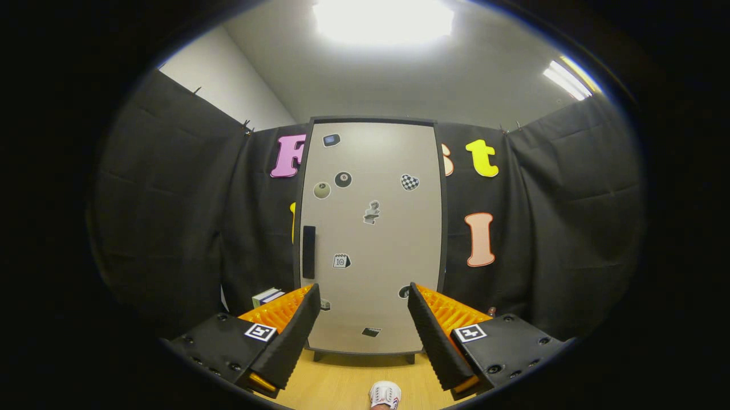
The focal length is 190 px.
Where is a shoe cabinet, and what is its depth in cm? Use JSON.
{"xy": [370, 239], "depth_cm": 44.1}
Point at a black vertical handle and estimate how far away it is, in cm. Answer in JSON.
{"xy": [308, 252], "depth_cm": 42.7}
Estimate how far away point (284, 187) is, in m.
0.917
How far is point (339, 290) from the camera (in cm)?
42.8
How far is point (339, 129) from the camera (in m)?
0.480
